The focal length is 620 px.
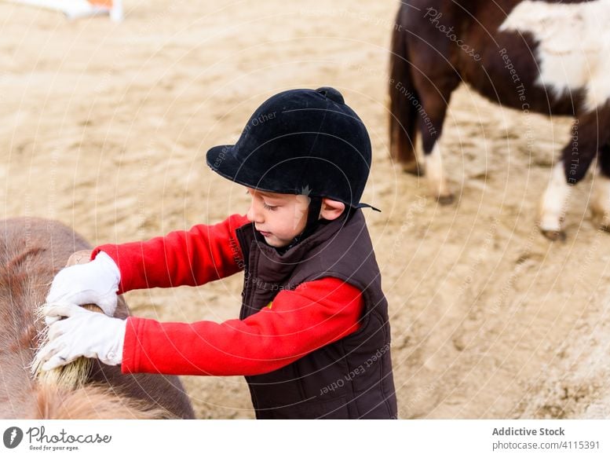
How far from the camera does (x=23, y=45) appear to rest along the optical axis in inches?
220

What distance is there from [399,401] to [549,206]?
1.67 meters

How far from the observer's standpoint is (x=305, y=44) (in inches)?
229

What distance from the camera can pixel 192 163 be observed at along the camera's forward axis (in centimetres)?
409

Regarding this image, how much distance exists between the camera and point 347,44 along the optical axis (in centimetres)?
589

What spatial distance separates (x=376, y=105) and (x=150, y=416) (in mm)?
3914

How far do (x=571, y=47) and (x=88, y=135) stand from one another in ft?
10.2

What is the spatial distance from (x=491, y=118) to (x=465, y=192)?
44.4 inches

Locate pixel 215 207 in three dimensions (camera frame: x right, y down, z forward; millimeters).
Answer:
(-531, -126, 3675)

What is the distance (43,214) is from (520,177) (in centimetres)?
295

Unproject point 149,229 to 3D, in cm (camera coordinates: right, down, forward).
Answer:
(-86, 0, 344)

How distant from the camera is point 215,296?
302 centimetres

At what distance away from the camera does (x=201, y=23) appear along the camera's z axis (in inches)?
246

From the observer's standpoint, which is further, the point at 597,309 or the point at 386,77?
the point at 386,77

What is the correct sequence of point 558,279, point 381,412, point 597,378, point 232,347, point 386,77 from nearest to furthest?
point 232,347, point 381,412, point 597,378, point 558,279, point 386,77

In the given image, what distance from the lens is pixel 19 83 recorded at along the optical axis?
4925 millimetres

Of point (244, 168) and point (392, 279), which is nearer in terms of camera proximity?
point (244, 168)

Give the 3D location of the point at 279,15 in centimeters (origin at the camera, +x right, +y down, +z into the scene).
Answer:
(-26, -218, 632)

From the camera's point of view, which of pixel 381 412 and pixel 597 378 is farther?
pixel 597 378

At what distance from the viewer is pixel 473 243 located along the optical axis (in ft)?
11.3

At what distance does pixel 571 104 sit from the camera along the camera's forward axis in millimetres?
3423

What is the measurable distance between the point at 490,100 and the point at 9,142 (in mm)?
3169

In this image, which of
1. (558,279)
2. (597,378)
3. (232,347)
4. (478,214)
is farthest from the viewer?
(478,214)
